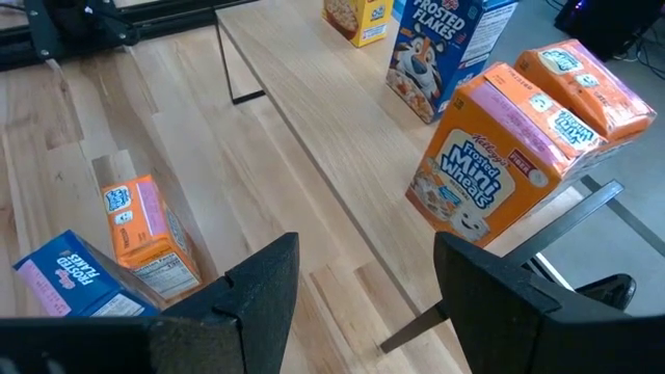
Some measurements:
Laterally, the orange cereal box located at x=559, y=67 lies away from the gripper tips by 11.8 centimeters right.
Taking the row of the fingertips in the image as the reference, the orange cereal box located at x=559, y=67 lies above it.
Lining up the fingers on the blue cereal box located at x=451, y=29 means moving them 7.5 centimeters right and 7.9 centimeters up.
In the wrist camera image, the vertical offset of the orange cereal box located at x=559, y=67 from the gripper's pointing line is 5.3 centimeters up.
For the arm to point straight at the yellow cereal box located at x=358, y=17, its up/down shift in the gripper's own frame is 9.9 centimeters up.
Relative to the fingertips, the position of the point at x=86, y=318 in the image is lower.
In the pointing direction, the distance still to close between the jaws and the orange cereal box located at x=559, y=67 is 11.2 centimeters.
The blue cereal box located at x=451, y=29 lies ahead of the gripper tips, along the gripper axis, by 18.8 centimeters.
